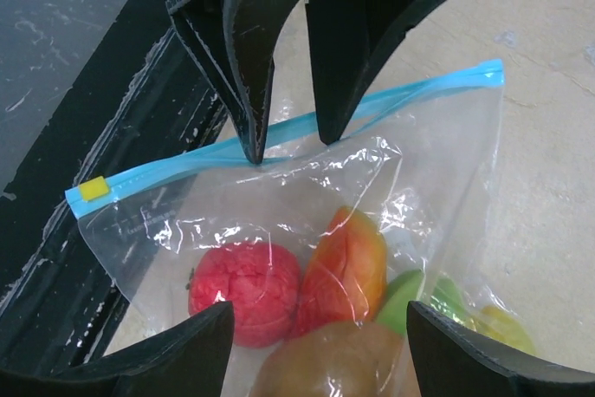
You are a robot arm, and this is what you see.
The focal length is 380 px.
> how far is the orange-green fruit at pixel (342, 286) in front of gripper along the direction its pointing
0.050 m.
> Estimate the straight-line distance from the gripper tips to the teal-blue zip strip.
The fingertips are 0.102 m from the teal-blue zip strip.
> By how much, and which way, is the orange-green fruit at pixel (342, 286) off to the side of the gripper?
Roughly 0.013 m to the right.
